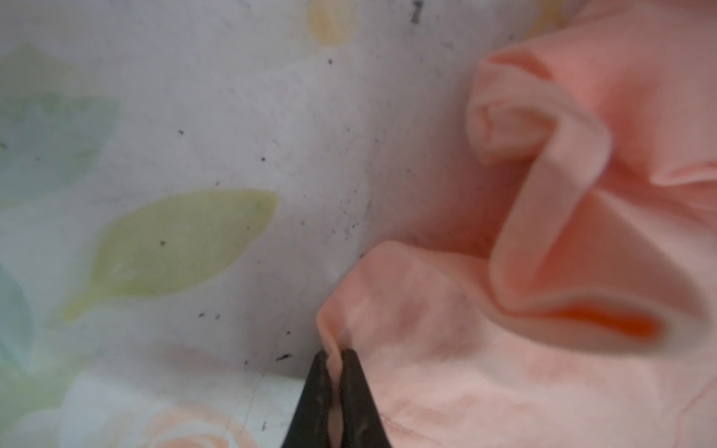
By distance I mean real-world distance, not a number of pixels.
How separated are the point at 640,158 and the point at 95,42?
127 millimetres

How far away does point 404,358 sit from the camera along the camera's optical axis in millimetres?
100

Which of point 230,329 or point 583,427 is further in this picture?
point 583,427

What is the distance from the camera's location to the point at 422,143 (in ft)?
0.269

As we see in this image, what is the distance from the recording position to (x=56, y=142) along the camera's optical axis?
0.061m

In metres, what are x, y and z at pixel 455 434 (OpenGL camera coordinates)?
(0.036, -0.074, -0.113)

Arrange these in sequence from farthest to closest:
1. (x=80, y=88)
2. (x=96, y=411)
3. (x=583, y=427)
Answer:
1. (x=583, y=427)
2. (x=96, y=411)
3. (x=80, y=88)

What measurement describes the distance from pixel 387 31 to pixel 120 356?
116 mm

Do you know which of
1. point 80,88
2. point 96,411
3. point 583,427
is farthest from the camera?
point 583,427

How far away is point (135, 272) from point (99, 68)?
49mm

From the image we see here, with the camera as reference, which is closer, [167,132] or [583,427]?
[167,132]

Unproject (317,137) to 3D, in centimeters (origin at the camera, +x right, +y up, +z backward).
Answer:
(-1.1, 2.2, -7.5)

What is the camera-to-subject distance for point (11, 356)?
0.073 metres

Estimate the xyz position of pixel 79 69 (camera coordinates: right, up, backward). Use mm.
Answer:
(-64, 33, -58)

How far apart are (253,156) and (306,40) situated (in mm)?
31

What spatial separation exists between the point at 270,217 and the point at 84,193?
0.152 feet

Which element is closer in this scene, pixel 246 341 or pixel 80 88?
pixel 80 88

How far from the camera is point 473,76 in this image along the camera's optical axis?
0.079 m

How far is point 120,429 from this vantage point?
0.288 feet

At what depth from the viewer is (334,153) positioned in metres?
0.077

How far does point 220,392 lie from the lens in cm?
9.2

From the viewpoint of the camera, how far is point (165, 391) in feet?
0.287

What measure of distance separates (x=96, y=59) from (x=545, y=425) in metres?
0.178
